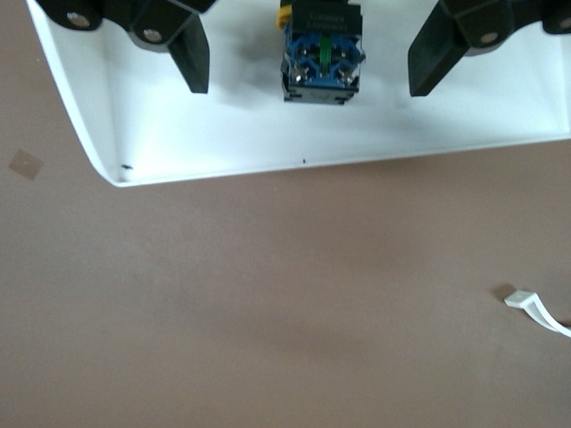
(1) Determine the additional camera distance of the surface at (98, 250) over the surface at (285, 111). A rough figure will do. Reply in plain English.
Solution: It's 181 mm farther away.
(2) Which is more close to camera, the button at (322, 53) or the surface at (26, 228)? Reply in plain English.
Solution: Going with the button at (322, 53).
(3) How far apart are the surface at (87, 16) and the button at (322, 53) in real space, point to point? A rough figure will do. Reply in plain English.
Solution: Best guess: 102 mm.
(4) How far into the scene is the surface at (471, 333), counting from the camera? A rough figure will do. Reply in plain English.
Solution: It's 415 mm away.
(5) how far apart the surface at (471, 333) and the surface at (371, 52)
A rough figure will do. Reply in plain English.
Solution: Roughly 365 mm in a straight line.
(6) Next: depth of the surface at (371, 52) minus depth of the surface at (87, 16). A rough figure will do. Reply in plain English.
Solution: It's 113 mm deeper.
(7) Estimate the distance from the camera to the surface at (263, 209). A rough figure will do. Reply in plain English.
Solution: The camera is 395 mm from the surface at (263, 209).
